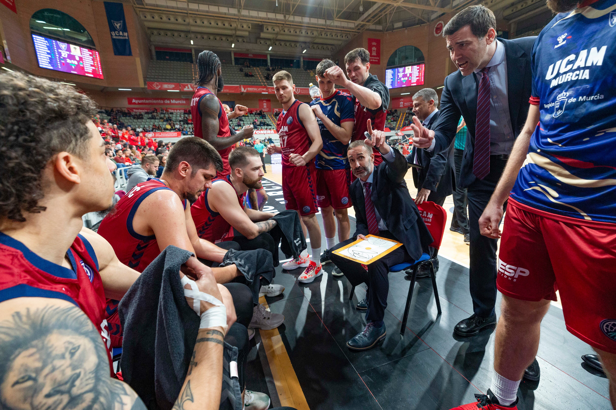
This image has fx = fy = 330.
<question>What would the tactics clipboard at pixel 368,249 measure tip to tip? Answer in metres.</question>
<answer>0.41 metres.</answer>
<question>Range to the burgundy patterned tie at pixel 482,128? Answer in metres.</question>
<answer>1.67 metres.</answer>
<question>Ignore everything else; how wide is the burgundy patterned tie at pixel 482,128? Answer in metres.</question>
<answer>0.07 metres.</answer>
